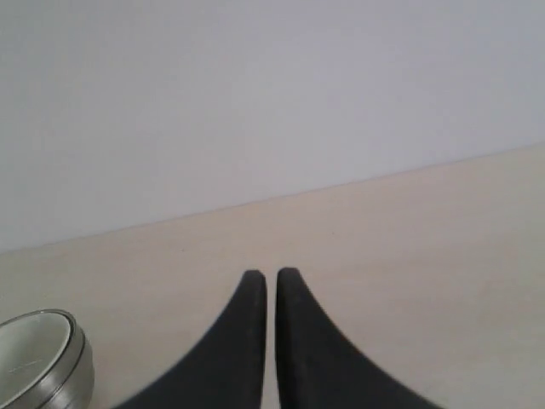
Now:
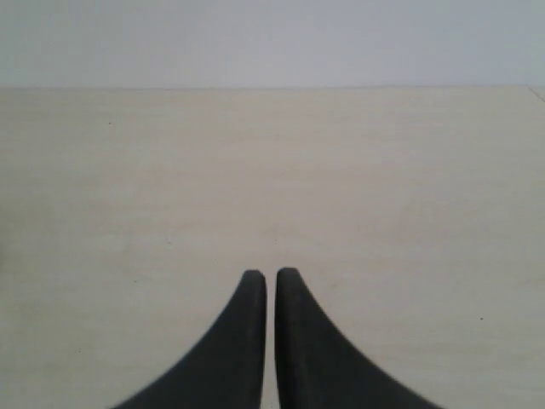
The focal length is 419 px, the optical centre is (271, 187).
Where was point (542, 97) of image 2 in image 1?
out of view
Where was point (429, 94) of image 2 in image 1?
[485, 166]
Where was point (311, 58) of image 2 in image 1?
[358, 157]
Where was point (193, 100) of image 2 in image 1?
[257, 217]
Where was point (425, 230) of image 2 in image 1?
[516, 315]
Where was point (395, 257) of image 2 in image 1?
[490, 351]
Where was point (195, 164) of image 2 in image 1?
hidden
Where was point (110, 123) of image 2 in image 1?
[188, 253]
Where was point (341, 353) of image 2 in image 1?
on the gripper
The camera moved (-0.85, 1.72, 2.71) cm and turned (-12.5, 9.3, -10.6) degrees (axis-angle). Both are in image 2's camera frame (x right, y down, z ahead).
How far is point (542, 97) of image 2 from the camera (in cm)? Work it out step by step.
Match in image 1: out of view, so can't triangulate
Estimated depth ≈ 61.9 cm
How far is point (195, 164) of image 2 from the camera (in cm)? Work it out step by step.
Match in image 1: hidden, so can't triangulate
Estimated depth ≈ 48.7 cm
